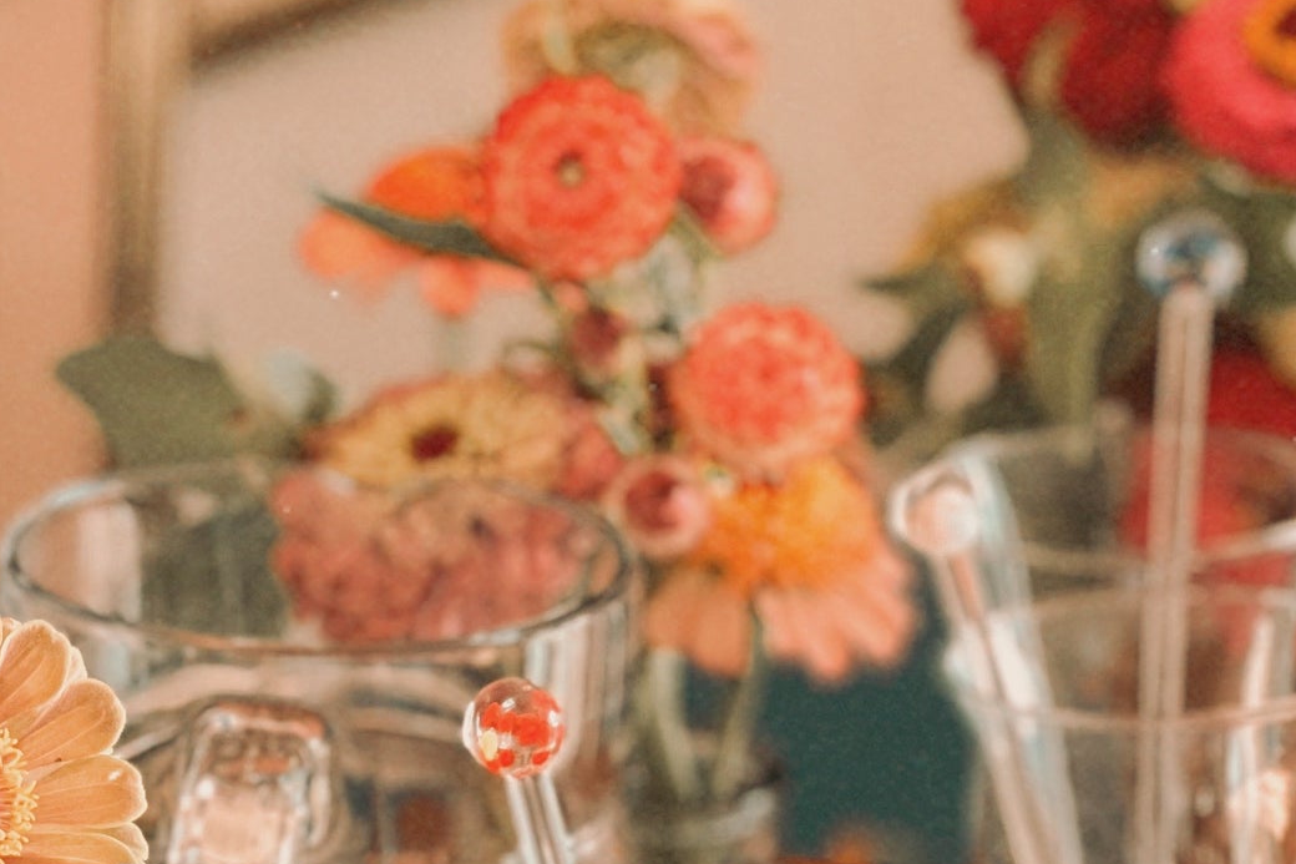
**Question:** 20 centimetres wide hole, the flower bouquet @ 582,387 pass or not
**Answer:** Yes

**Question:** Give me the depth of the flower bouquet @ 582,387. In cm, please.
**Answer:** Approximately 111.1 centimetres

